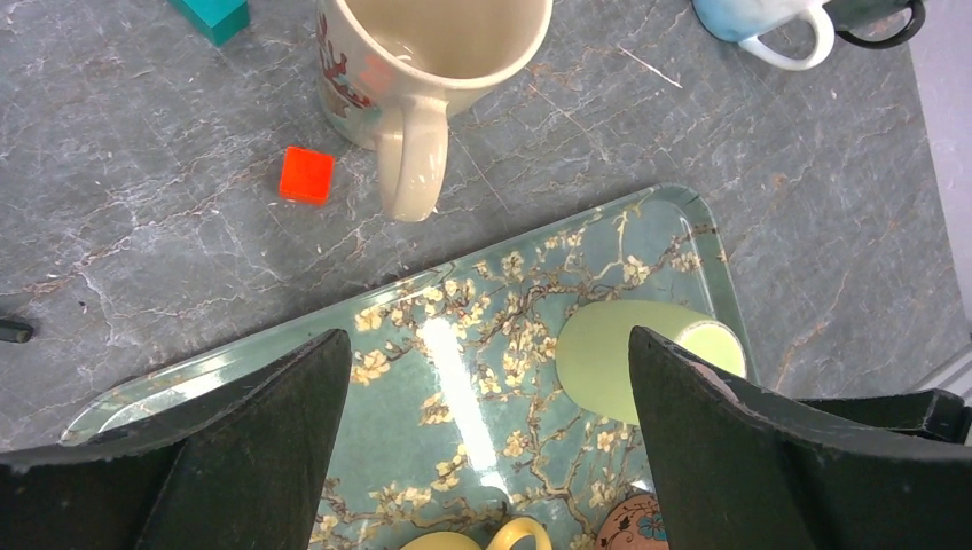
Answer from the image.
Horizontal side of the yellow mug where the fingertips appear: left
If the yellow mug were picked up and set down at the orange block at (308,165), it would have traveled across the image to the left.
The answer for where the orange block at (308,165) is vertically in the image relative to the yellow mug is up.
